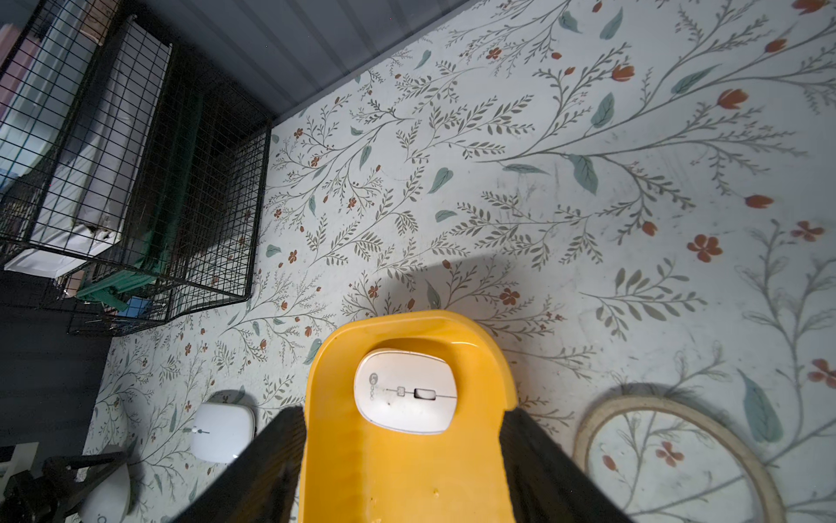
Operator: distance from camera to the white mouse at x=405, y=384? (Unit: mm)
Robot: 237
Operator: Estimate the physical length of the white mouse at x=405, y=384 from the picture. (Unit: mm)
Robot: 89
